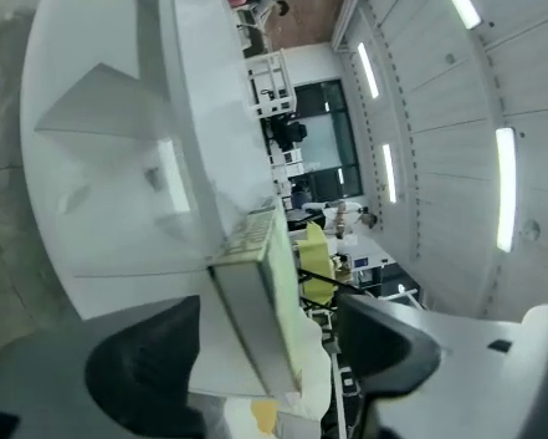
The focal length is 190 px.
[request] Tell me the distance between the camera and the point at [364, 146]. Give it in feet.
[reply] 15.7 feet
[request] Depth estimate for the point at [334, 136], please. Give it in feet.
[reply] 16.1 feet
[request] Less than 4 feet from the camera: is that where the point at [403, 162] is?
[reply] No
